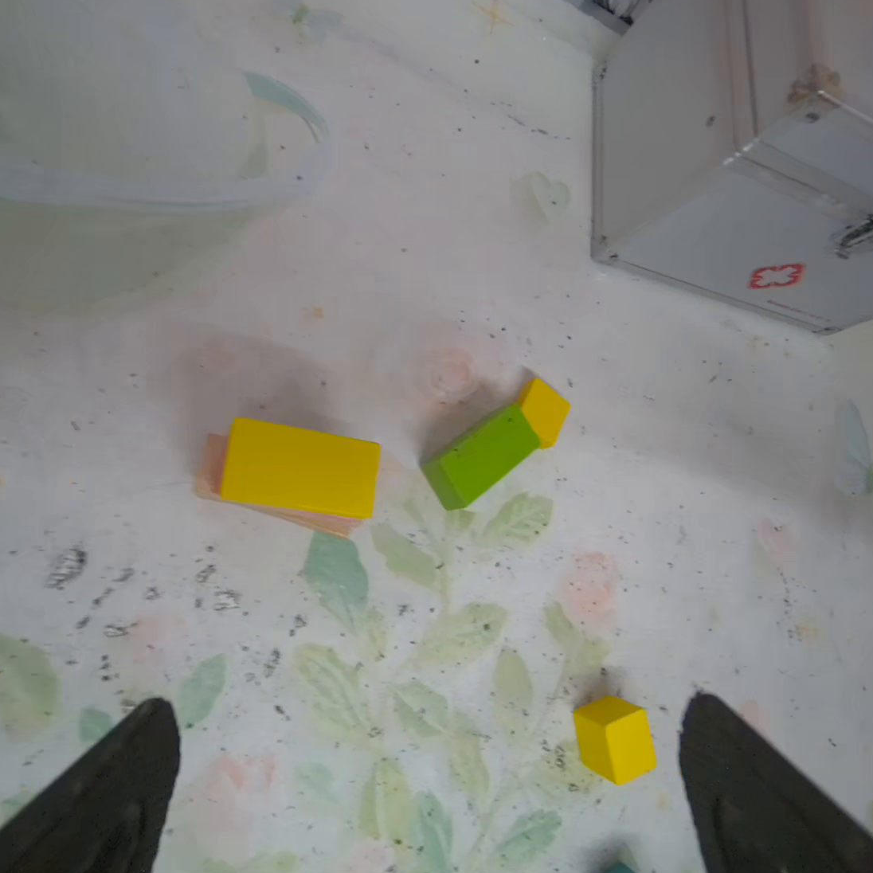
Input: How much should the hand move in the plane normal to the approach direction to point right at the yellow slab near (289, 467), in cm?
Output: left: 5.4, down: 2.2
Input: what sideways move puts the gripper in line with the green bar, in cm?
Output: right: 2.1
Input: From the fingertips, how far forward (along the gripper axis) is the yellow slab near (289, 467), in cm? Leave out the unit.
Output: 12.3
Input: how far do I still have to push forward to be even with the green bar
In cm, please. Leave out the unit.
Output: 18.9
